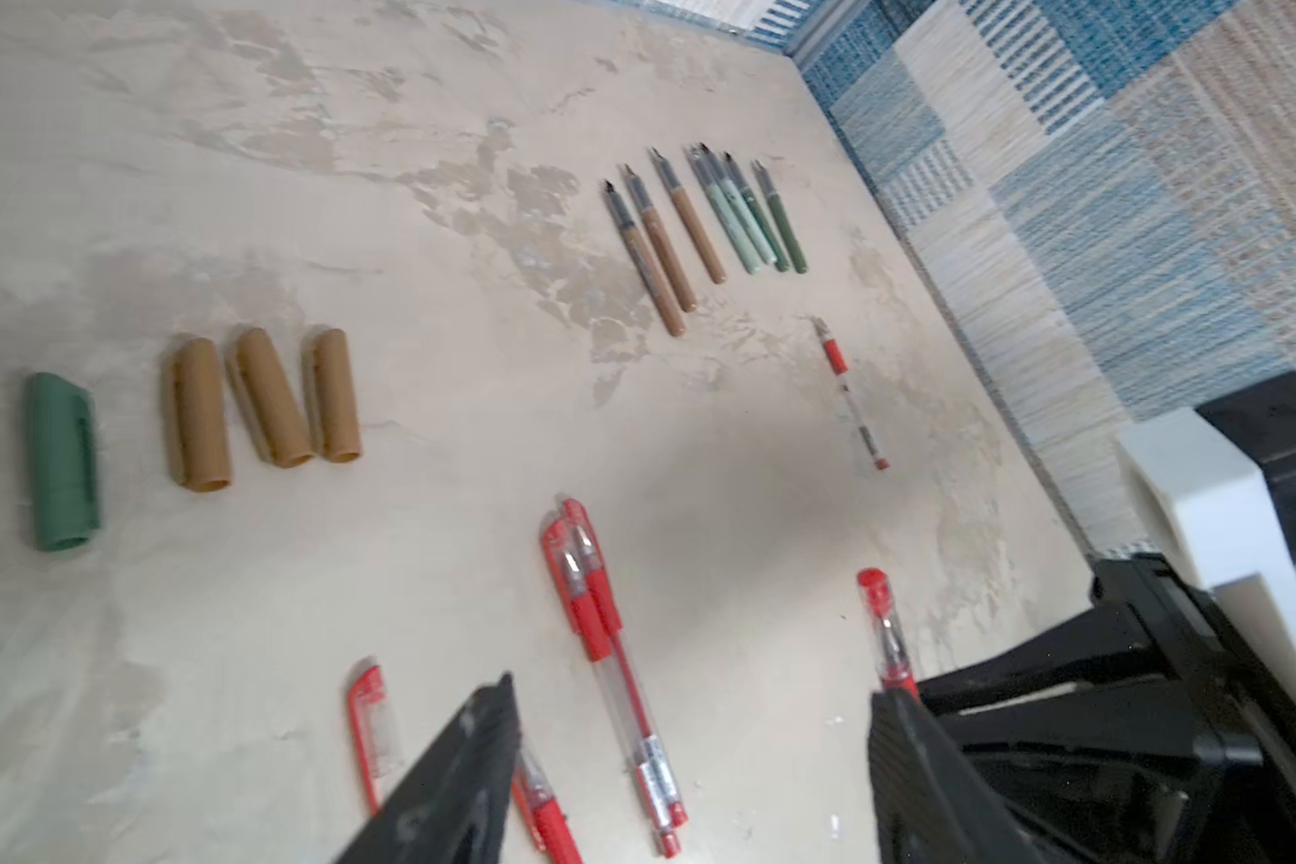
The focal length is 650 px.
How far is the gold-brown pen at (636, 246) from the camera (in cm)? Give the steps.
True size ≈ 12.4 cm
Edges: (605, 183), (681, 335)
Size in the image = √((681 - 605)² + (335 - 183)²) = 170 px
Distance from the camera = focal length · true size / size in the image = 650 · 12.4 / 170 = 47.4 cm
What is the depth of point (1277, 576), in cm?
15.3
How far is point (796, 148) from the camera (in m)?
0.742
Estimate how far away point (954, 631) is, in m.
0.513
